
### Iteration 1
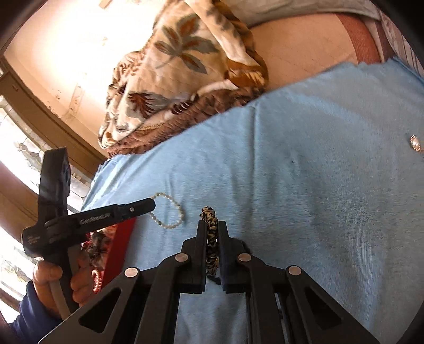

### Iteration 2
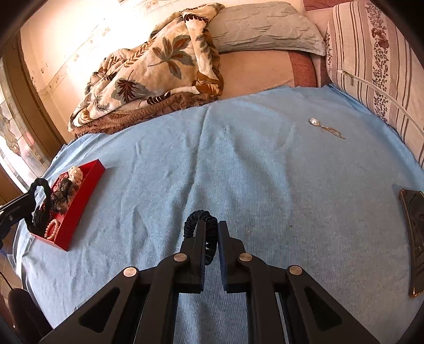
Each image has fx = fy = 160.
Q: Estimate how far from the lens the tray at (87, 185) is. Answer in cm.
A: 29 cm
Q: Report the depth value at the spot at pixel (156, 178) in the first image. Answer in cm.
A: 36 cm
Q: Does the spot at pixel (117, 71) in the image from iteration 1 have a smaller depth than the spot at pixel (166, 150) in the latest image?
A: No
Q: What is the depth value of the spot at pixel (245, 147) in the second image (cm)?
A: 26 cm
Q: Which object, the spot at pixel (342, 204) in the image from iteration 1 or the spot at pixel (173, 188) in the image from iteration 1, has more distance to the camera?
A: The spot at pixel (173, 188) in the image from iteration 1
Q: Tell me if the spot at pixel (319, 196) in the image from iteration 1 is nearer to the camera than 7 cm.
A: No
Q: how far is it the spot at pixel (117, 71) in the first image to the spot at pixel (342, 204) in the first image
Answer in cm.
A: 88 cm
